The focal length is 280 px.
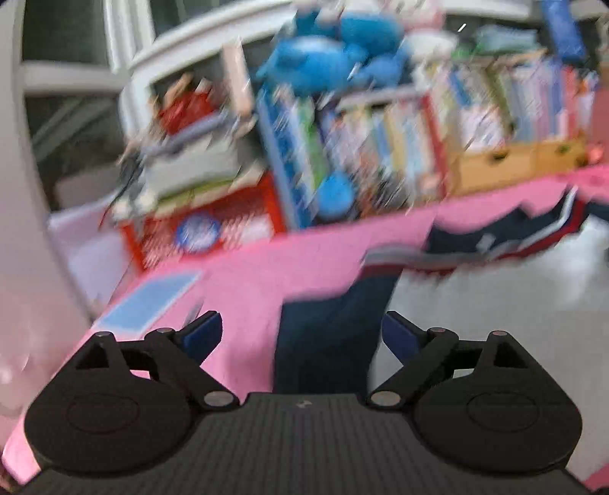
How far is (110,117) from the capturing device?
0.579m

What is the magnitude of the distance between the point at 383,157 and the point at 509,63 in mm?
444

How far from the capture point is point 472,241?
29.5cm

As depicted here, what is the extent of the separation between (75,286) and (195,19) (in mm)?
815

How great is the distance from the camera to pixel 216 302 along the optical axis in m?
0.376

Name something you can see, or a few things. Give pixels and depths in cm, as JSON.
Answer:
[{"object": "pale blue booklet", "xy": [152, 300], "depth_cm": 42.8}]

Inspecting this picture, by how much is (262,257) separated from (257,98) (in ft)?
0.980

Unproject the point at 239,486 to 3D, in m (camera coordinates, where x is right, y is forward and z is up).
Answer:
(-0.011, 0.035, -0.041)

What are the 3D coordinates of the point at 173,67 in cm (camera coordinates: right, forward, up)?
(-36.7, 62.1, 50.3)

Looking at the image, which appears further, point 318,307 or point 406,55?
point 406,55

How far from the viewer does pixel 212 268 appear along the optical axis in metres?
0.490

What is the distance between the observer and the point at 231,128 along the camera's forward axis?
464 mm

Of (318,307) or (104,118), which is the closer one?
(318,307)

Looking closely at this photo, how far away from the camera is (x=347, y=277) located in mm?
356

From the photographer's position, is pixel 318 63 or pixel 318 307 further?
pixel 318 63

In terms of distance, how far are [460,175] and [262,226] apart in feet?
1.391

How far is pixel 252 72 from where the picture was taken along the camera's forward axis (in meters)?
0.480

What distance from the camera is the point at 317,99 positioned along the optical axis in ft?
1.656
